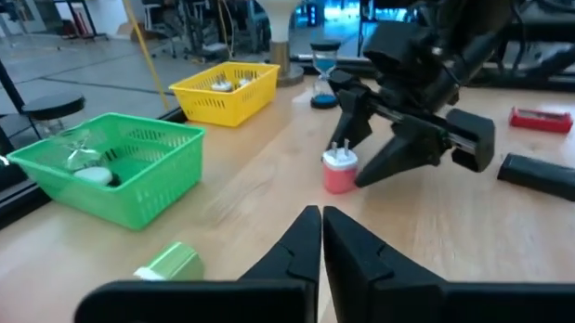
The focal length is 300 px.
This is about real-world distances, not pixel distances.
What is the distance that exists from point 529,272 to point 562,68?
44.0 cm

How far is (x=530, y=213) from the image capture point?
251mm

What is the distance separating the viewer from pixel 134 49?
191.17 inches

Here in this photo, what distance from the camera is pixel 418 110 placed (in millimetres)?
271

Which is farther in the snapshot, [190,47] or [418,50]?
[190,47]

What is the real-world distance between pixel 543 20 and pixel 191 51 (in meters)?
4.015

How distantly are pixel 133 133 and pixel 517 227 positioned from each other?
0.391 m

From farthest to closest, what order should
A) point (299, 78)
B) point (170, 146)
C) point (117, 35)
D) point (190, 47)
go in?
1. point (117, 35)
2. point (190, 47)
3. point (299, 78)
4. point (170, 146)

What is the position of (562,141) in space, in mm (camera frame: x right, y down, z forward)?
(325, -24, 348)

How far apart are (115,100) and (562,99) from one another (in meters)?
3.475

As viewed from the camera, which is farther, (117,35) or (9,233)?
(117,35)

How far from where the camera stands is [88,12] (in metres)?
5.061

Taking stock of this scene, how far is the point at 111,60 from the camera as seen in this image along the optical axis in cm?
440.7

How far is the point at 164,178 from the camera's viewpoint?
0.267 m

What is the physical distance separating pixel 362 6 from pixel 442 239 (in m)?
0.987

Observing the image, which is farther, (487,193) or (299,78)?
(299,78)

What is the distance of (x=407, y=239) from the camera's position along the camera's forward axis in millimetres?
236

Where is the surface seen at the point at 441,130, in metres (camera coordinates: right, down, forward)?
(0.125, -0.025, 0.241)

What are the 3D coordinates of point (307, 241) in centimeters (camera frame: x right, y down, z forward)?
(0.5, 2.0, 7.6)

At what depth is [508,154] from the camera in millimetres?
301

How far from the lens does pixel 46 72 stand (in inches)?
155.14

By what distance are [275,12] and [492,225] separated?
47.0cm

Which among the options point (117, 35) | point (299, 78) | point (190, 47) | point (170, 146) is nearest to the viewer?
point (170, 146)
